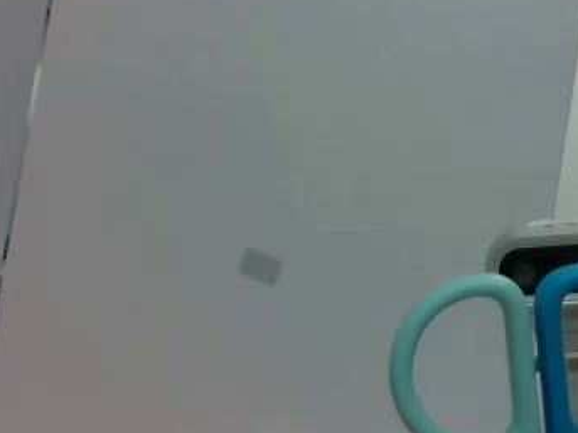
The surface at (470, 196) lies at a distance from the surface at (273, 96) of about 160 mm.
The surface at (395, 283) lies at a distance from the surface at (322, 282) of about 52 mm.
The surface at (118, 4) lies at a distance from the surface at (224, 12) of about 81 mm.
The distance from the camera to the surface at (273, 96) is 749 mm.
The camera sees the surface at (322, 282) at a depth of 744 mm.
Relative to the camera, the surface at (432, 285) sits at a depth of 733 mm.
